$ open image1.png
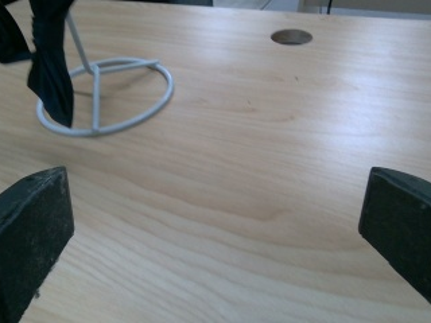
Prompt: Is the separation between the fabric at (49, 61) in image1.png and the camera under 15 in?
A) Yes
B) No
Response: A

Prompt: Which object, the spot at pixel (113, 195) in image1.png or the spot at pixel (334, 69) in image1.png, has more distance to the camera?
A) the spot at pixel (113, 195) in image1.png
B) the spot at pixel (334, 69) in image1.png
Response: B

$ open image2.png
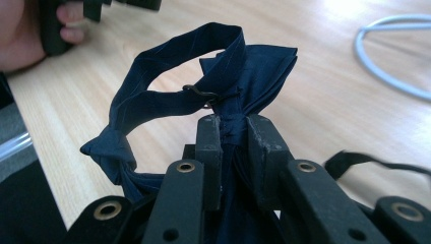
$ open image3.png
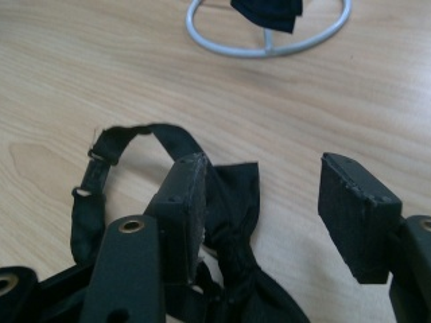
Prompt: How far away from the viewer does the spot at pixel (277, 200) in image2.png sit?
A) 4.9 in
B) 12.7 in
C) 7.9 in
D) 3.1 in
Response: D

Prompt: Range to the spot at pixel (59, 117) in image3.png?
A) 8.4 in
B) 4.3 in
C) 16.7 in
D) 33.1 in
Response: A

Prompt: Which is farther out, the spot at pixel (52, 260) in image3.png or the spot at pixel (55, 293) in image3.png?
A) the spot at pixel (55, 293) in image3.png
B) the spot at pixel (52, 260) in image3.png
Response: B

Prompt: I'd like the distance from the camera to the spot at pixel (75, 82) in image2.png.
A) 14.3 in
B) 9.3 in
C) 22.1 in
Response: B

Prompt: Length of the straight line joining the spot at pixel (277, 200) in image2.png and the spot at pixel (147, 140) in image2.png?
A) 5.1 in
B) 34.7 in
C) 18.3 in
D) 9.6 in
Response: A

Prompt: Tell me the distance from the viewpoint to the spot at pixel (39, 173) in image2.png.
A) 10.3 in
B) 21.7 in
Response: A

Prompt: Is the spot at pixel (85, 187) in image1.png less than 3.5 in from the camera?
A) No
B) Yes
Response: A

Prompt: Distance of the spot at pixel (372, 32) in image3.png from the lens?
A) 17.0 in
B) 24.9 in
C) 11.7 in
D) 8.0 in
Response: D

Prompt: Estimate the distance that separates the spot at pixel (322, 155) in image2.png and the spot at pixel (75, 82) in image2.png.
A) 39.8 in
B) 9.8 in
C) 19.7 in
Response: B

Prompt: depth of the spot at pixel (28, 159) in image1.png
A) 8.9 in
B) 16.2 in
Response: A

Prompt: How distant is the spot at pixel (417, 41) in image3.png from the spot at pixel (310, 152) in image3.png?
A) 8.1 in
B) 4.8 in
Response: B

